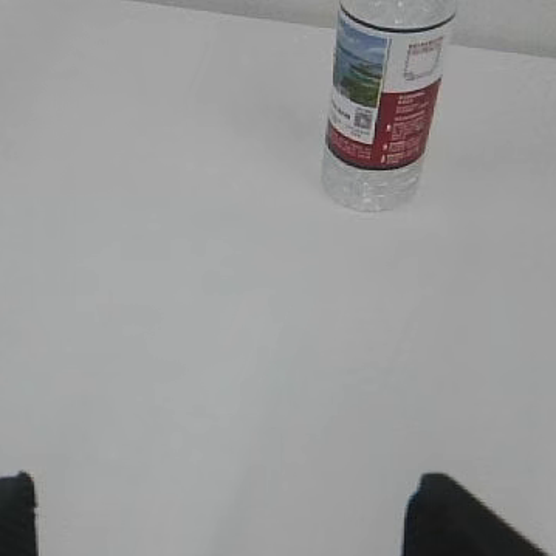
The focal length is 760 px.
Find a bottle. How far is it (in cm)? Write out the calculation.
Pixel: (394, 41)
Endpoints: (331, 96), (433, 107)
Size in the image = √((433 − 331)² + (107 − 96)²) = 103 px
Physical size ≈ 5.9 cm
Distance from the camera = focal length × physical size ÷ size in the image = 760 × 5.9 ÷ 103 = 43.5 cm
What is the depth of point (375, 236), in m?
0.484
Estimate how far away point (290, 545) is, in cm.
35.2
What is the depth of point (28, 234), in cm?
48.9
